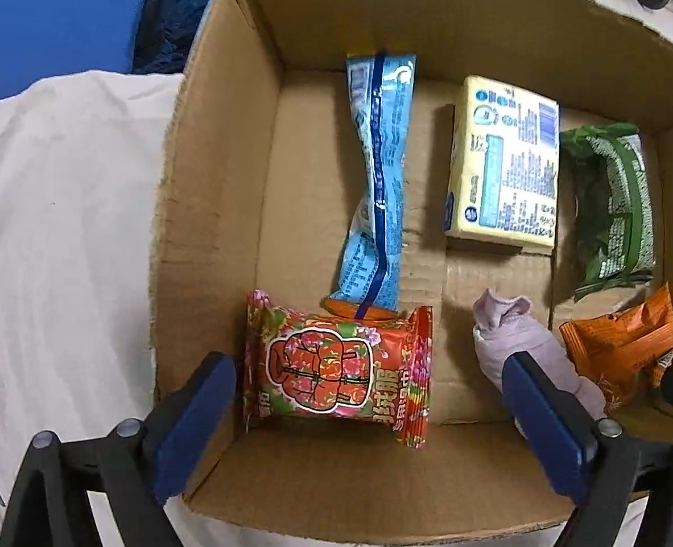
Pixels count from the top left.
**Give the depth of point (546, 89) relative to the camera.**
7.8 inches

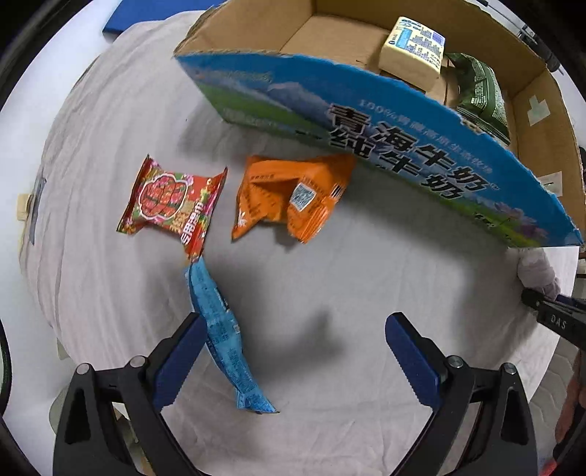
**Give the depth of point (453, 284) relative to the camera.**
7.3 inches

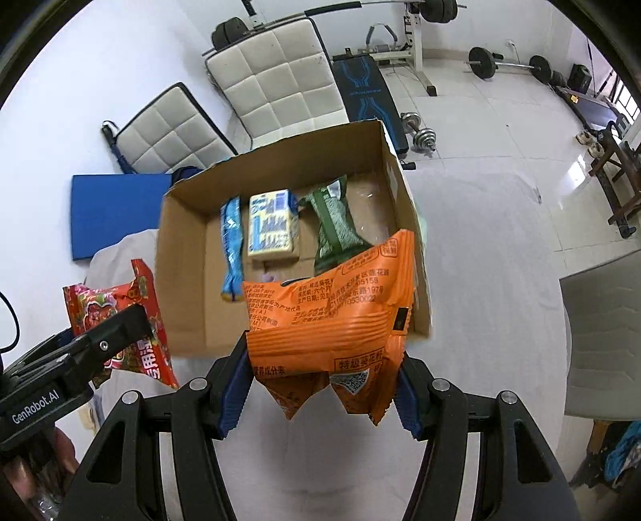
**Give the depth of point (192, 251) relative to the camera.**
15.1 inches

